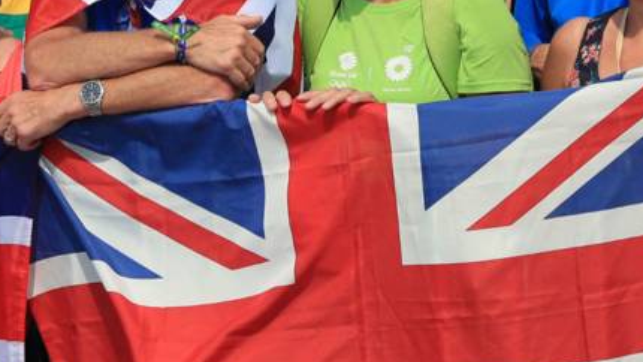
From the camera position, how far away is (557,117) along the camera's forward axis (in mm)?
9560

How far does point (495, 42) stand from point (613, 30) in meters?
0.33

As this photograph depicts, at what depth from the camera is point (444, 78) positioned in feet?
34.6

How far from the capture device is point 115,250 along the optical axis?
1000 cm

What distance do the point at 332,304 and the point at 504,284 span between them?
431 mm

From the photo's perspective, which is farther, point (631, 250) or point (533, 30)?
point (533, 30)

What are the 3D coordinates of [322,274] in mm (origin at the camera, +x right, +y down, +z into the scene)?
(2, 217, 9788)

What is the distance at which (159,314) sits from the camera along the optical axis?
32.5 feet

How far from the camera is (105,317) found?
32.9 ft

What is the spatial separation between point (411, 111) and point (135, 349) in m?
0.86

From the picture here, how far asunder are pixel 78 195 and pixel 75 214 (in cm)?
5

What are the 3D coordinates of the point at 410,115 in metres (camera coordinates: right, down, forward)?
(0.20, -0.15, 9.68)

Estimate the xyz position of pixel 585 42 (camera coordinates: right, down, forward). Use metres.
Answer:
(0.67, -0.35, 10.69)

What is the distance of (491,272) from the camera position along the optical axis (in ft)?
31.5

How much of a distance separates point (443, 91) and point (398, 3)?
36cm

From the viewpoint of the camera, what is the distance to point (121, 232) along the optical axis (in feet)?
32.8

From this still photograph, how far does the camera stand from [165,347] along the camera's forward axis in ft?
32.4

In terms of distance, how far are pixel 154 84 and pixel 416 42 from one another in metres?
0.98

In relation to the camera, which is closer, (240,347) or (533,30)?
(240,347)

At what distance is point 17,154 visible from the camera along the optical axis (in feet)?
33.0
